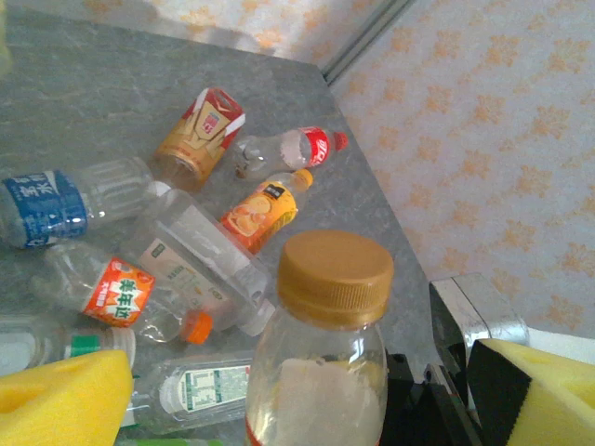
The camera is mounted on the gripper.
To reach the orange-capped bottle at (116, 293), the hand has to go left.
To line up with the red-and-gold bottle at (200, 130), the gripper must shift left.
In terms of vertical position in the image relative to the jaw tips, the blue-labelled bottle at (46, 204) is further up.
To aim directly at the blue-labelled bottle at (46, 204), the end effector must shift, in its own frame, down.
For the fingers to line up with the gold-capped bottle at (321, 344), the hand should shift 0.008 metres to the right.
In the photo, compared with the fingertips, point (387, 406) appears lower.
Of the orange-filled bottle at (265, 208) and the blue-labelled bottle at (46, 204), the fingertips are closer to the blue-labelled bottle.
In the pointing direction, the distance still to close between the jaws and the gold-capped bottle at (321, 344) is 0.025 metres.
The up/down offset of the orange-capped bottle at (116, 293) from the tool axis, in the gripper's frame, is 0.113 metres down.
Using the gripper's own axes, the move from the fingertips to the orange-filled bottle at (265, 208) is 0.040 metres to the left, 0.104 metres down and 0.336 metres forward.
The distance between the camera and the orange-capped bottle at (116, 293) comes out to 0.304 metres.
